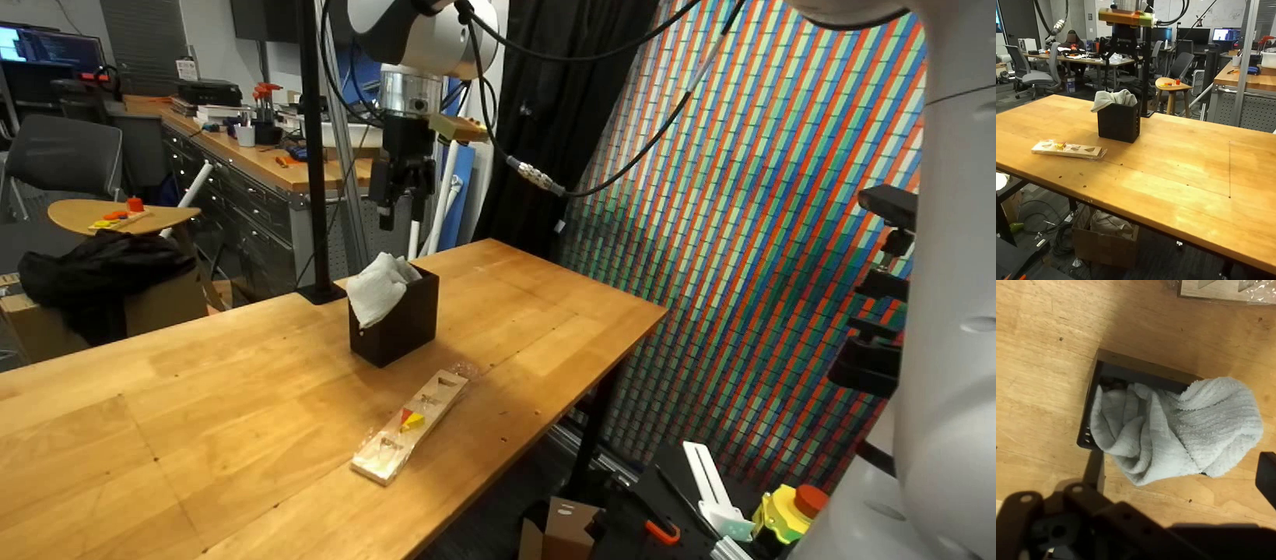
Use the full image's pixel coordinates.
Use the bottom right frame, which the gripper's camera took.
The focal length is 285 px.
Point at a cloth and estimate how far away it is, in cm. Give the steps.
Pixel: (1212, 427)
Edge pixels: (1092, 437), (1262, 425)
Span in pixels = sqrt((1262 - 1092)^2 + (437 - 425)^2) = 170 px
Actual span: about 14.2 cm
Distance = focal length * actual span / span in pixels = 285 * 14.2 / 170 = 23.8 cm
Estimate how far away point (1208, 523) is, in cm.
45.5
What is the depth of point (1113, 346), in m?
0.354
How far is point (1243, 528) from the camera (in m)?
0.096
